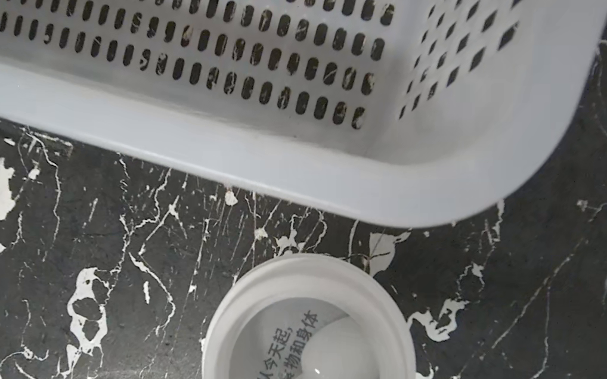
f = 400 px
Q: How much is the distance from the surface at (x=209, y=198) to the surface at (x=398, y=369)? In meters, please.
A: Straight line: 0.129 meters.
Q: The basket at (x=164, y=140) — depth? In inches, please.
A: It's about 4.1 inches away.
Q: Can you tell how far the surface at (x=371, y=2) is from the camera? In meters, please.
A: That's 0.212 meters.
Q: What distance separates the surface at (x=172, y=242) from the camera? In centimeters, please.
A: Roughly 20.9 centimeters.
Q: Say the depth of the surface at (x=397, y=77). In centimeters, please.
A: Roughly 20.0 centimeters.
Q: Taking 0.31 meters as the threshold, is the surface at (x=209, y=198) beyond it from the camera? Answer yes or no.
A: no
